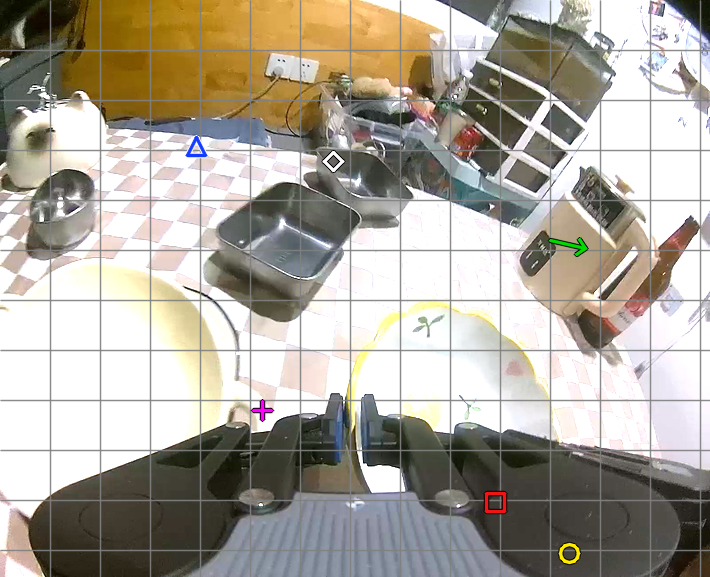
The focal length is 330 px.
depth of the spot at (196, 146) 42.1 centimetres.
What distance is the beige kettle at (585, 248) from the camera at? 37.3 centimetres.
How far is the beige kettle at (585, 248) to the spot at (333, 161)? 38.5 centimetres.
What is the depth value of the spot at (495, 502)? 5.6 centimetres.
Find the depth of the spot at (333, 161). 44.6 centimetres.
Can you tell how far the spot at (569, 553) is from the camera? 3.7 centimetres.
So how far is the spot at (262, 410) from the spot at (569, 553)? 15.0 centimetres.
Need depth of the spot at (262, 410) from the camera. 16.2 centimetres.
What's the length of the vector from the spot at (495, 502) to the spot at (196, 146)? 55.5 centimetres.
